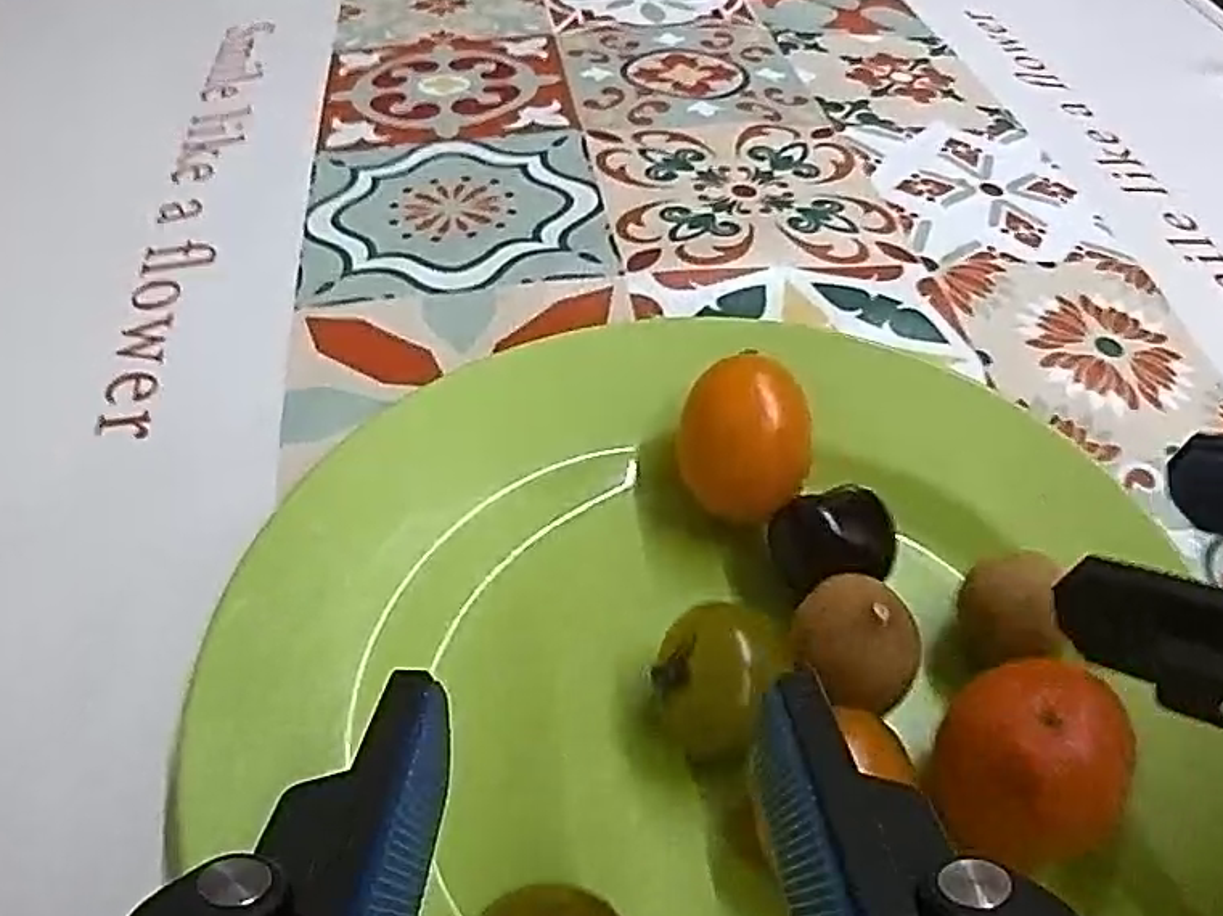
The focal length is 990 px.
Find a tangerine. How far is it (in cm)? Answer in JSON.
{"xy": [1034, 764], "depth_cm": 15.5}
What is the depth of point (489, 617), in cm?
20.7
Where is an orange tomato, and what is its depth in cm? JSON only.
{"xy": [744, 434], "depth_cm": 20.9}
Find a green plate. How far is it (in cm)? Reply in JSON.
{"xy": [359, 627], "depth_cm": 19.4}
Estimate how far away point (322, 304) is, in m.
0.287
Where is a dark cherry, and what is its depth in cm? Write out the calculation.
Location: (828, 539)
Endpoints: (768, 558), (894, 524)
Span in pixels = sqrt((894 - 768)^2 + (558 - 524)^2) = 131 px
Actual span: about 2.8 cm
Distance from the camera = focal length * actual span / span in pixels = 990 * 2.8 / 131 = 21.2 cm
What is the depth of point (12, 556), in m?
0.219
